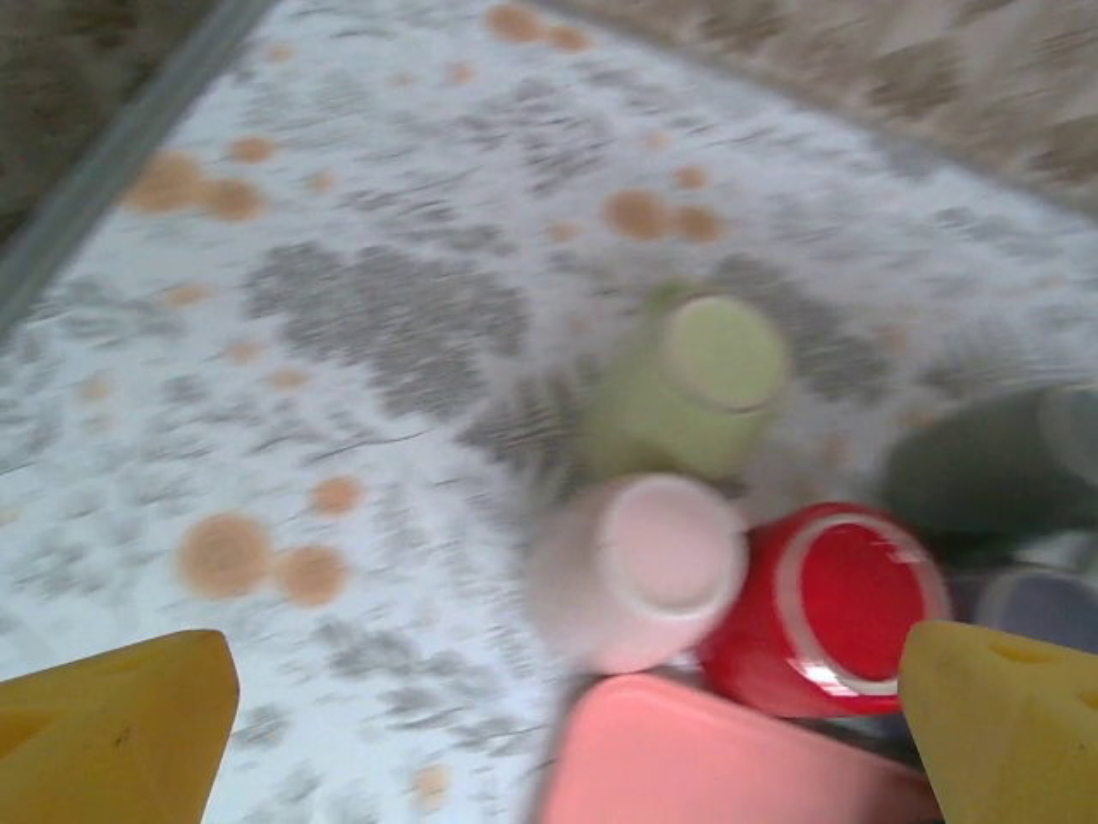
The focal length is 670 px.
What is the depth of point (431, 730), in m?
0.292
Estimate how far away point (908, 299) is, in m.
0.441
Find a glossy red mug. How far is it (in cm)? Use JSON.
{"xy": [824, 610], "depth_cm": 25.7}
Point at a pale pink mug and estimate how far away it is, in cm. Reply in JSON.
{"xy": [639, 570], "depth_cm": 23.2}
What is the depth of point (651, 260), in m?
0.415
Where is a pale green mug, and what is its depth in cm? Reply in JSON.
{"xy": [695, 387], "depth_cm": 26.4}
